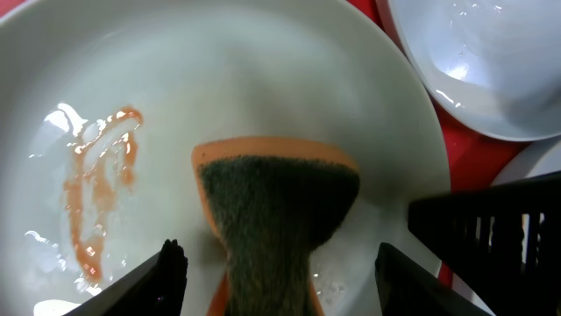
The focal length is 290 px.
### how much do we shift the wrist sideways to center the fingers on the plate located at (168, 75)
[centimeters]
left 4.1 cm

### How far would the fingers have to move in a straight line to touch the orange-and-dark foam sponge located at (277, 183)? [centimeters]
2.8 cm

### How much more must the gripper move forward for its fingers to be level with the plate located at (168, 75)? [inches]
1.5 in

